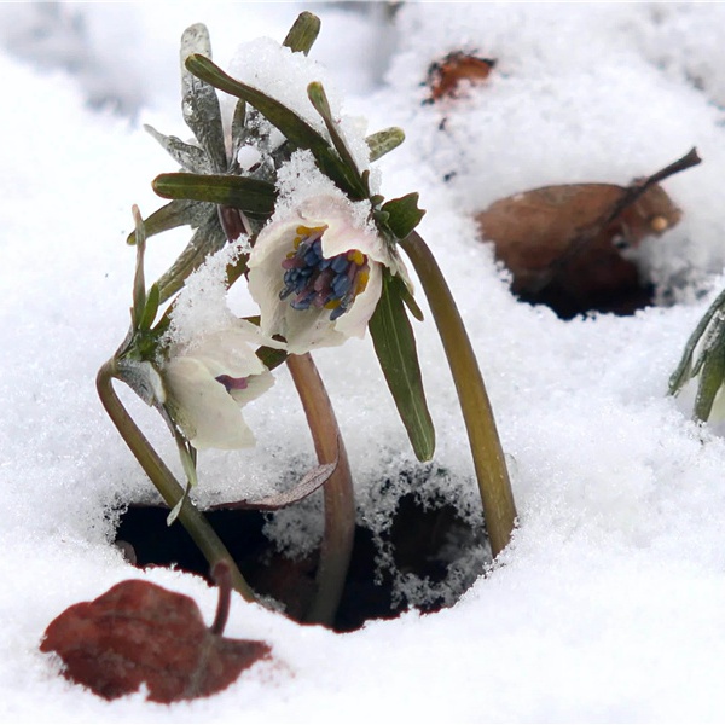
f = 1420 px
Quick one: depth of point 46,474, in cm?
Around 19.2 cm.

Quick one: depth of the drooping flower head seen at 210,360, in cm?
Around 16.5 cm.

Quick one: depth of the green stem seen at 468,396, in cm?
Around 18.1 cm.

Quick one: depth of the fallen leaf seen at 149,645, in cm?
Around 15.3 cm.

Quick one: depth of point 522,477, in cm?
Around 19.3 cm.

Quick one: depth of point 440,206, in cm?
Around 26.2 cm.

